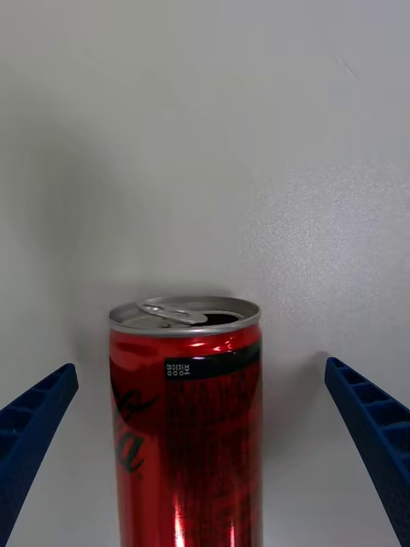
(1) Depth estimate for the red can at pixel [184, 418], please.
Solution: ~3.7 inches
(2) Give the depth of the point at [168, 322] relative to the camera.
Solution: ~4.0 inches
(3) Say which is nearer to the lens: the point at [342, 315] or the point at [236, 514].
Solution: the point at [236, 514]
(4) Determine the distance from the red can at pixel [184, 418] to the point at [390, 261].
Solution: ~3.9 inches
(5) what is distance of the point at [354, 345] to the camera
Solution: ~5.4 inches
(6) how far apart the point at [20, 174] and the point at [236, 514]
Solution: ~5.9 inches
